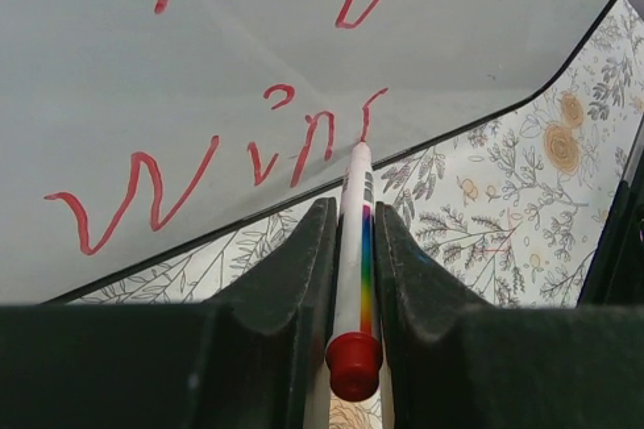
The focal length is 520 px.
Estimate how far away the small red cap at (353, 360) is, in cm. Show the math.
Actual span ≈ 1.1 cm
Endpoints: (353, 333), (353, 400)
Apparent span = 400 - 333 = 67 px
Depth = focal length × actual span / apparent span = 520 × 1.1 / 67 = 8.5 cm
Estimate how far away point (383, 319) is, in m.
0.082
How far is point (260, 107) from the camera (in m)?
0.156
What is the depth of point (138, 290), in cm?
21.0
